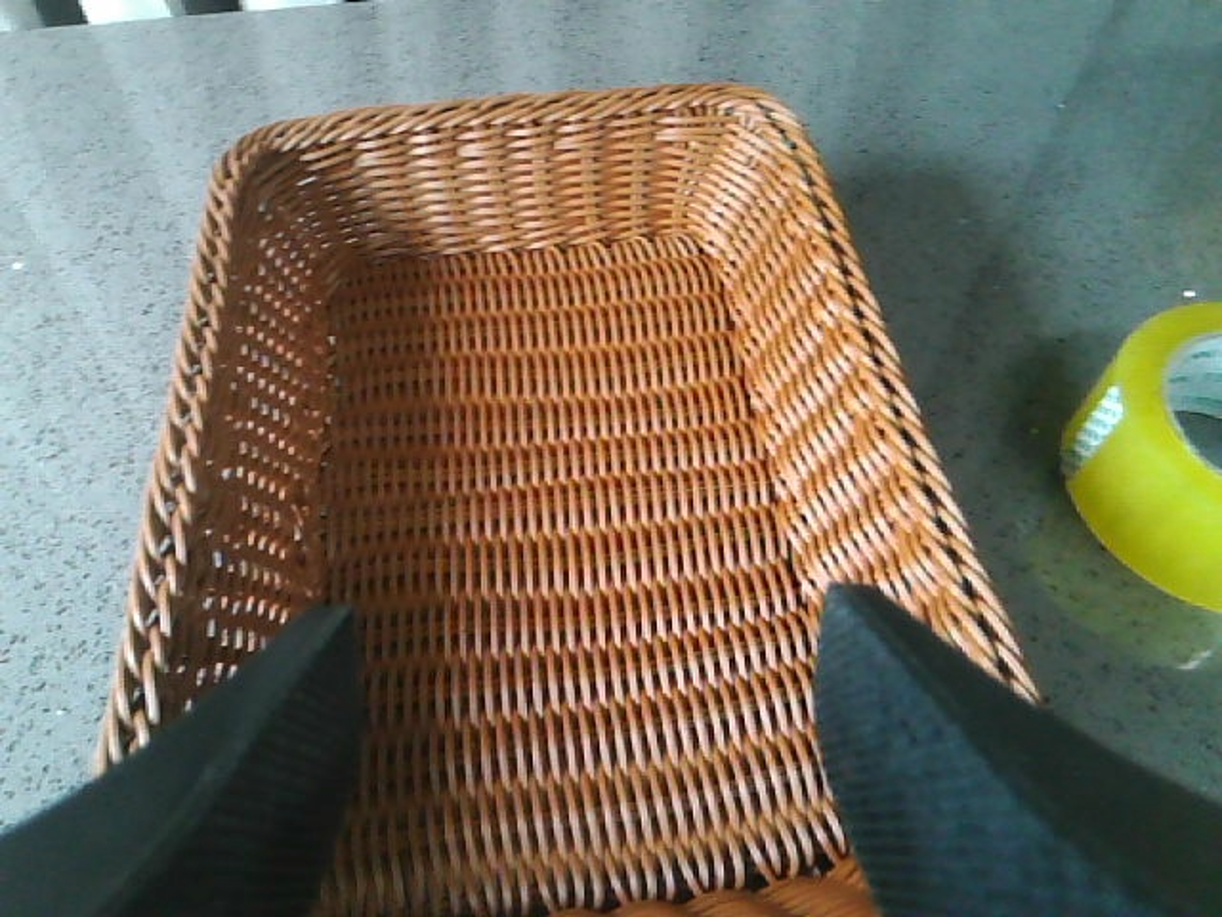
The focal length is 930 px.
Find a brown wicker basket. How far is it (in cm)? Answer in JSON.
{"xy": [541, 390], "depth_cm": 38.2}
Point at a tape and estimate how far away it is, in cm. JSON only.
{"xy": [1142, 488], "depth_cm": 32.7}
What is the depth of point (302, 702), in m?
0.092
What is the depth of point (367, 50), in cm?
54.1
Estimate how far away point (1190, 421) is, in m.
0.388
